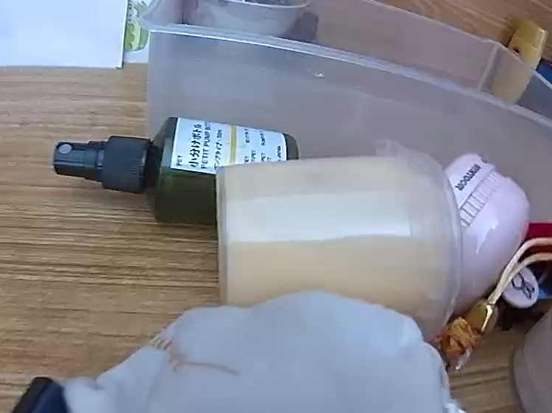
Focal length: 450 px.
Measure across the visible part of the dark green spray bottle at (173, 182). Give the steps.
True size ≈ 4.0 cm
Edges: (171, 223), (177, 118)
Size in the image = √((177 - 171)² + (223 - 118)²) = 105 px
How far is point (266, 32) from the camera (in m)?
0.303
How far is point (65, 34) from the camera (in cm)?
26.6
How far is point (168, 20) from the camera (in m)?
0.196
